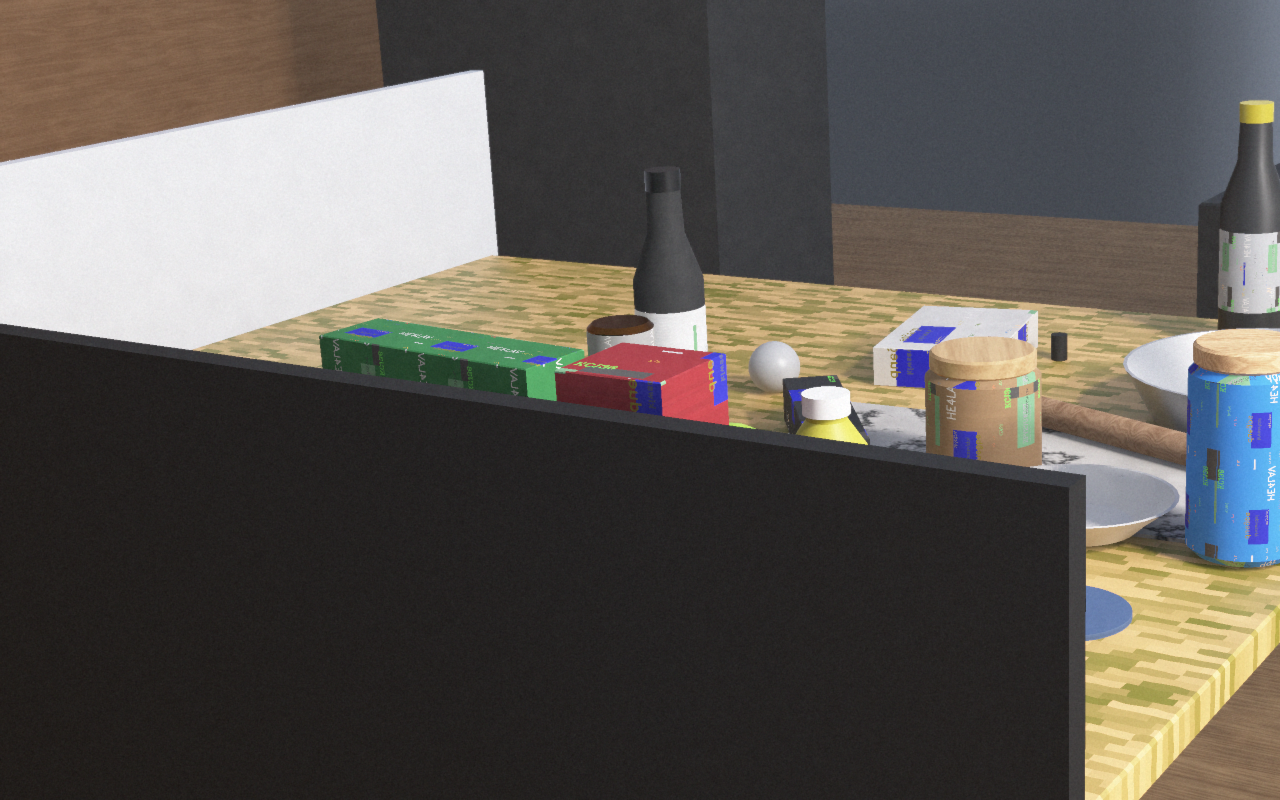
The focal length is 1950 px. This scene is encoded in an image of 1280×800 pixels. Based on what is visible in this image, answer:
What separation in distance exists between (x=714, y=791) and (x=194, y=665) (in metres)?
0.420

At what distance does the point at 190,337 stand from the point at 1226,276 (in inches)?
41.81

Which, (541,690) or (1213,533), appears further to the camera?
(1213,533)

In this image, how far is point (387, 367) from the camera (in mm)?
1391

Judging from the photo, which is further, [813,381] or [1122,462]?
[813,381]

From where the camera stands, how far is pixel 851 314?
6.774 feet

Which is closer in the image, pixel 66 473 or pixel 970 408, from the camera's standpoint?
pixel 66 473

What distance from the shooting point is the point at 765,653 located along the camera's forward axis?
3.395 ft

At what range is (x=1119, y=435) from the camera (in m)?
1.548

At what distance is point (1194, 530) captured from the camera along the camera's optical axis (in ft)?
4.324

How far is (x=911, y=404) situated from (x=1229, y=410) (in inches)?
18.81

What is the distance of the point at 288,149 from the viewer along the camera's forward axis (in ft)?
7.125

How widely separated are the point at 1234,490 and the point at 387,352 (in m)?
0.588

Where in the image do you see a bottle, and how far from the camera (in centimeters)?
(1251, 227), 178.6 centimeters

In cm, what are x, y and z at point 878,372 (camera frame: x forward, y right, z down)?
(178.9, 21.9, -2.5)

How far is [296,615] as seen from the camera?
1.246 meters

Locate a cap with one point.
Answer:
[1059, 346]

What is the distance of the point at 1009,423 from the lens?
1.456 m

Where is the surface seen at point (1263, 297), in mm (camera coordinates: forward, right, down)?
(1802, 576, -95)
